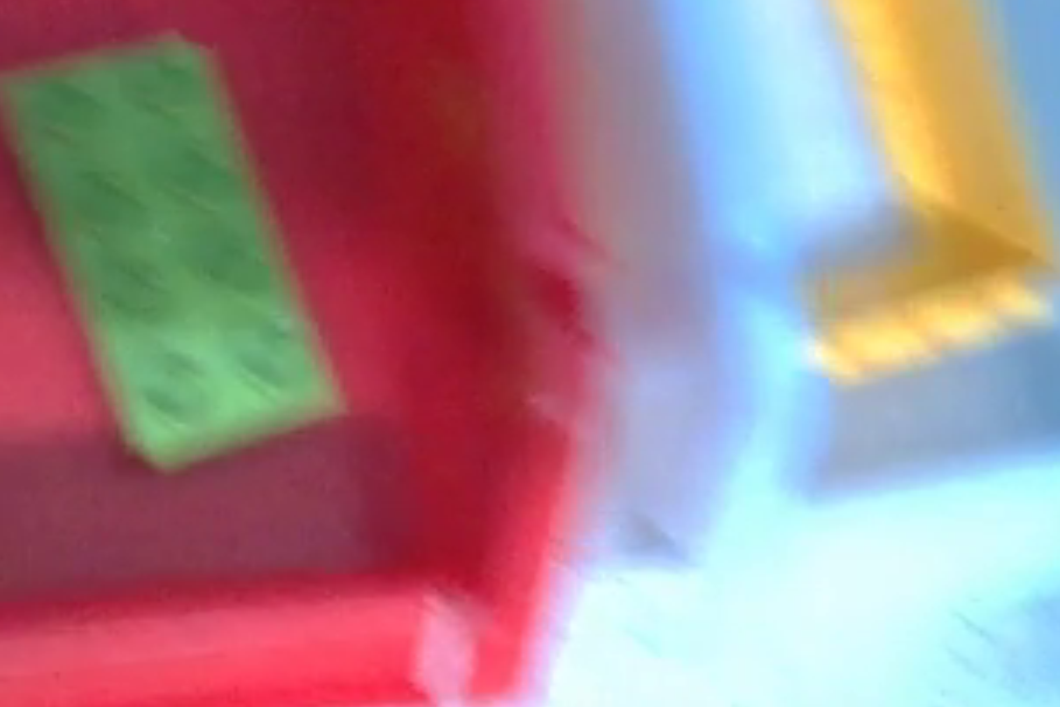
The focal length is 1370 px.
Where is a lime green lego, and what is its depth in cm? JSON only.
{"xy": [127, 138], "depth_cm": 21.6}
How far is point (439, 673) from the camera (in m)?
0.210
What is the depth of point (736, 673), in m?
0.265
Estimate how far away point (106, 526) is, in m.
0.227
